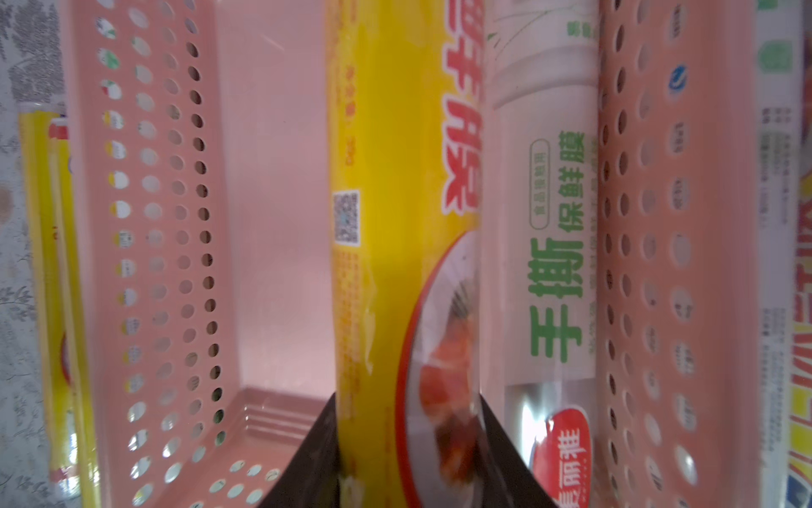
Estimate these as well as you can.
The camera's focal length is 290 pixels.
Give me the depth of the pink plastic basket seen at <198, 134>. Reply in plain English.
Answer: That's 202 mm.
